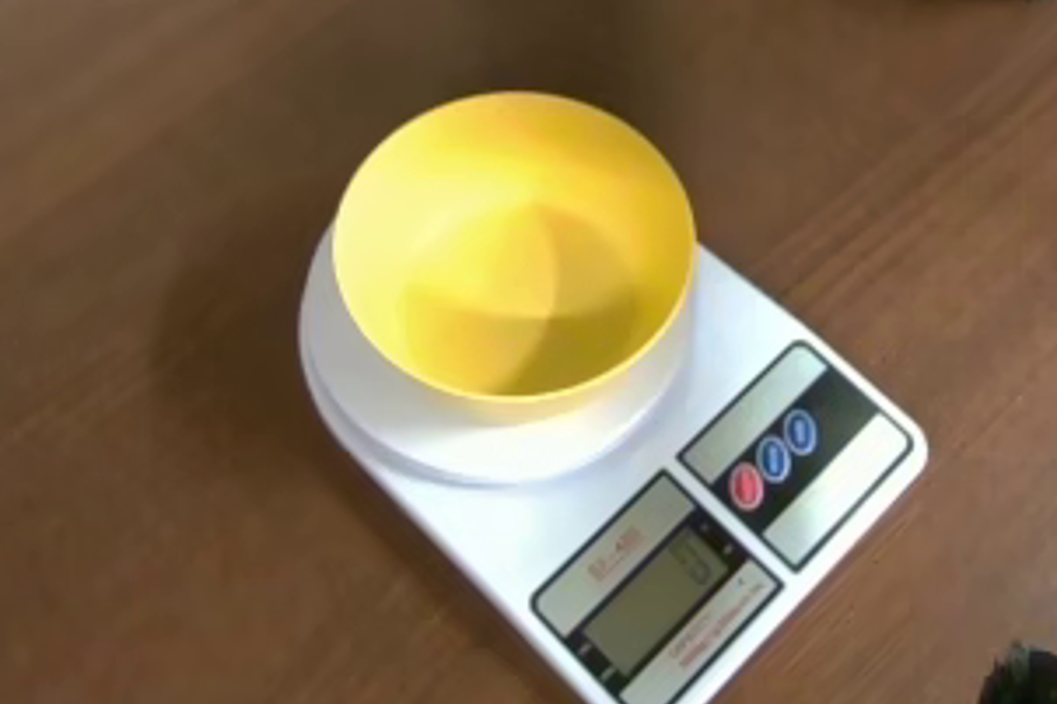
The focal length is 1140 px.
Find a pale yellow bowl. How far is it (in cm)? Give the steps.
Location: (512, 239)
Endpoints: (395, 129), (628, 362)
Span in the image = sqrt((628 - 395)**2 + (362 - 129)**2) = 330 px
Physical span ~ 11.5 cm
Distance from the camera = focal length * physical span / span in the image = 1140 * 11.5 / 330 = 39.7 cm
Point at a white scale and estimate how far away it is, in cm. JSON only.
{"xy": [645, 523], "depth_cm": 38.8}
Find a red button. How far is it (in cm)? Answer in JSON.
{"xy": [747, 485], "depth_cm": 39.5}
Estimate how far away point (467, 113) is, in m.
0.40
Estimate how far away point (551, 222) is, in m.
0.43
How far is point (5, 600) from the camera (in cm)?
41.3
